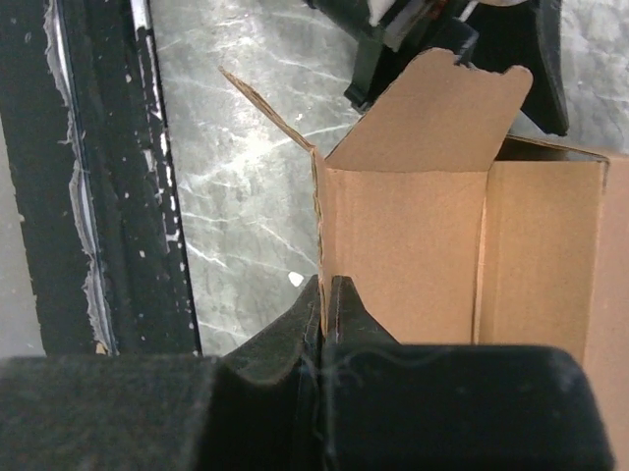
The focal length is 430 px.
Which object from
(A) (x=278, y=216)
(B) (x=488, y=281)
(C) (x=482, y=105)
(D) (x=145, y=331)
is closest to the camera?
(C) (x=482, y=105)

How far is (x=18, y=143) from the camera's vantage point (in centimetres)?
31.1

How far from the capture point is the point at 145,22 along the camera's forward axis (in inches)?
11.41

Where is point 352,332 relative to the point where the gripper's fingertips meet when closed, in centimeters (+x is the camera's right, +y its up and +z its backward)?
(0.2, -0.3, 5.7)

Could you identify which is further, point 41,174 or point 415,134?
point 41,174

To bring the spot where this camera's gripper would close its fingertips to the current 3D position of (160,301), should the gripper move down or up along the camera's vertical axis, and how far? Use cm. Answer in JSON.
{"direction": "down", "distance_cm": 2.7}

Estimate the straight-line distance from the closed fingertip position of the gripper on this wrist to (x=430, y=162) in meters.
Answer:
0.062

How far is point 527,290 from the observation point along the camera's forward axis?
6.68 inches

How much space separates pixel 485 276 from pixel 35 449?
18.0 cm

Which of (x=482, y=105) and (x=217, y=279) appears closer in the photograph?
(x=482, y=105)

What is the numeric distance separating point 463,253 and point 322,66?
0.511 ft

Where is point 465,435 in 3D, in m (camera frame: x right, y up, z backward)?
(0.011, -0.014, -0.029)

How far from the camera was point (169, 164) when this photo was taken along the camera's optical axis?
293 mm

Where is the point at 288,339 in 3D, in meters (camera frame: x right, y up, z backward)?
(-0.005, -0.021, -0.089)

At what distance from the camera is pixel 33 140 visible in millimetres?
308

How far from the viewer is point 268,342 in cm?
8.8

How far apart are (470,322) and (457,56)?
0.113 m

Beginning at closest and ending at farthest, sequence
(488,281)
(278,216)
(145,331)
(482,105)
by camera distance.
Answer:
(482,105), (488,281), (278,216), (145,331)

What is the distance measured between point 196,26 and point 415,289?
22.8cm

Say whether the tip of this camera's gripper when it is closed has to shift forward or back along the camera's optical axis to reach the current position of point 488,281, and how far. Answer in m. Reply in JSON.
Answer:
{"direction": "forward", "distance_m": 0.033}

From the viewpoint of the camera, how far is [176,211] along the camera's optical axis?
0.966 feet

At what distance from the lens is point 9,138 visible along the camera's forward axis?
0.312 meters

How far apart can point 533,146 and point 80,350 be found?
0.316 metres

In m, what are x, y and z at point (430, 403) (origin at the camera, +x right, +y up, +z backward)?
(0.009, -0.012, -0.031)

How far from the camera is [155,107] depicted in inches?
11.50

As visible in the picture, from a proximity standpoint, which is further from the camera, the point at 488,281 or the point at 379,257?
the point at 488,281

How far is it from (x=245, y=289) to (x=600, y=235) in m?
0.209
